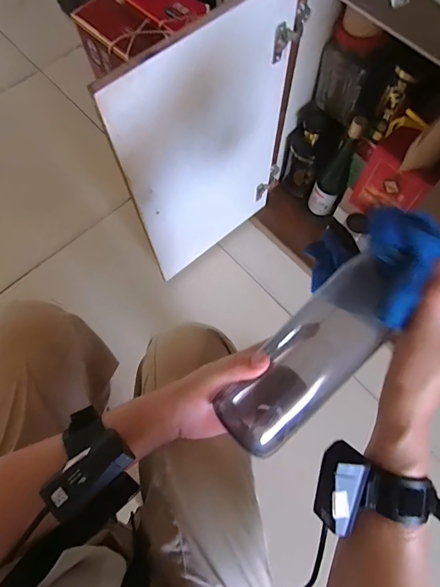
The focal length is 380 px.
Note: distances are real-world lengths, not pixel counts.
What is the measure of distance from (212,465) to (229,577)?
0.108 m

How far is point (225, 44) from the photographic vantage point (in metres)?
0.533

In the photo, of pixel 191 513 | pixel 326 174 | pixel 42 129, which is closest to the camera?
pixel 191 513

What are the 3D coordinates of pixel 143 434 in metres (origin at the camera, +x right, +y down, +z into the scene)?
(-0.069, 0.127, 0.340)

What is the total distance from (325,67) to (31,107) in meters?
1.073

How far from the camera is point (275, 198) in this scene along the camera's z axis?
1.072m

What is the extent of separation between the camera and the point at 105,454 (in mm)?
294

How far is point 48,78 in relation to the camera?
4.326 ft

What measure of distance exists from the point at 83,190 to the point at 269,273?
0.956 meters

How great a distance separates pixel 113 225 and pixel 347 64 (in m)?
0.706

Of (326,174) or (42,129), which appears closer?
(326,174)

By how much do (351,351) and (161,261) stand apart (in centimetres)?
61.9

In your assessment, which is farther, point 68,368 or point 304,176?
point 304,176

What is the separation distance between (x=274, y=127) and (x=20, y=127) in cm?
106.0

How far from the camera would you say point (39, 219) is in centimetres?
162.0

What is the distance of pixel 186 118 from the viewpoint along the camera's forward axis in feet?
1.967

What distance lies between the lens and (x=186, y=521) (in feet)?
1.237

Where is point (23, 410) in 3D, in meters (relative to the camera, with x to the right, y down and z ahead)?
(-0.212, 0.126, 0.405)

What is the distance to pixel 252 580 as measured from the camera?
1.283 ft

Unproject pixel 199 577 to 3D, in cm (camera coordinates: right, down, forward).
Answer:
(-2.0, 28.0, 36.7)

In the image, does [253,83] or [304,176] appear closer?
[253,83]

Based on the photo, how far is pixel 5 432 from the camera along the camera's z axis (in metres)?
0.399

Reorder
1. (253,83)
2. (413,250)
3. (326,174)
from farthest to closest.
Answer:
(326,174), (253,83), (413,250)
